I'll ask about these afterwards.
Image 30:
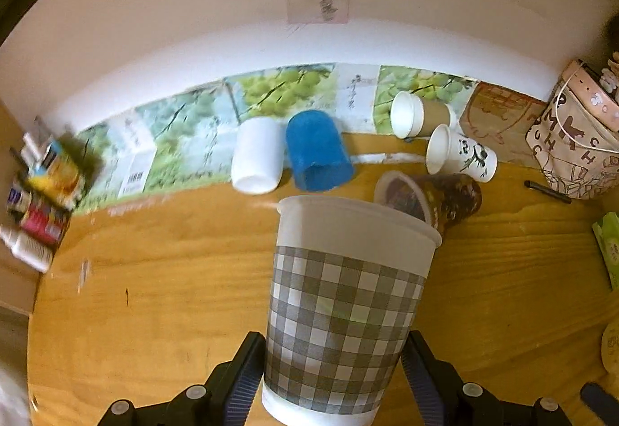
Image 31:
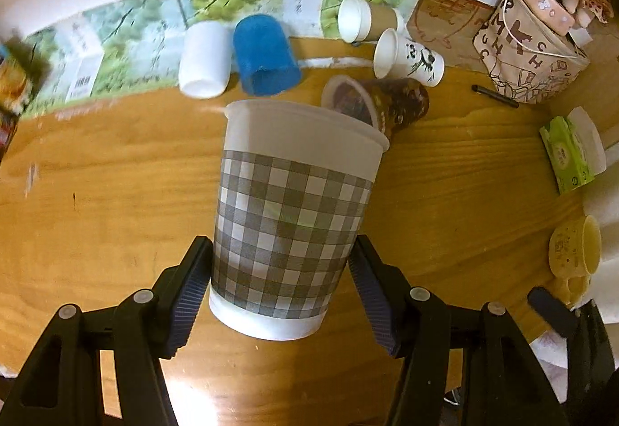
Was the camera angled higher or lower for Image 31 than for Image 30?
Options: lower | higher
lower
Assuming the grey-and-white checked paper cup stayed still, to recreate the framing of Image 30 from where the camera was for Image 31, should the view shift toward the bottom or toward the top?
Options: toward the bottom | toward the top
toward the top
